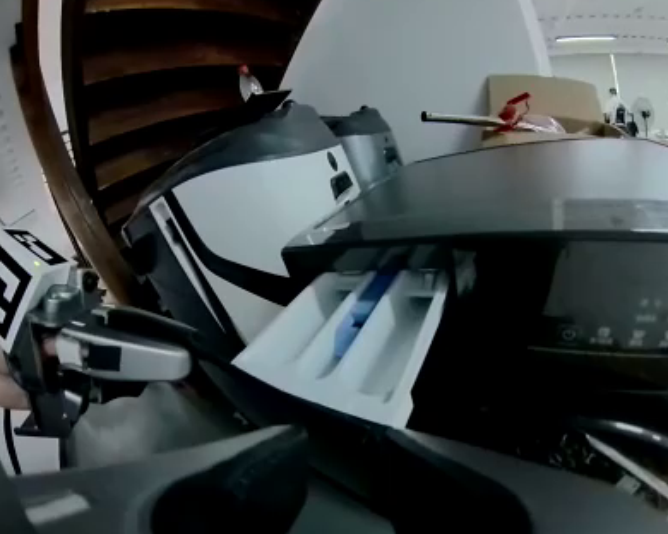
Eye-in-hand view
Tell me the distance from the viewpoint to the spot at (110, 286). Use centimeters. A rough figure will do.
113 cm
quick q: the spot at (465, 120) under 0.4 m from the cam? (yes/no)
no
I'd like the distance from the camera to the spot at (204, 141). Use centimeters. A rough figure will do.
59 cm
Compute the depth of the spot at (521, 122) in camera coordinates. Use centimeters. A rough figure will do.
68 cm
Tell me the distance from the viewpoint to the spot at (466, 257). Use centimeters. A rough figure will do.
18 cm
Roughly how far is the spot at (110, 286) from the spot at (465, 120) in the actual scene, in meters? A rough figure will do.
1.76 m
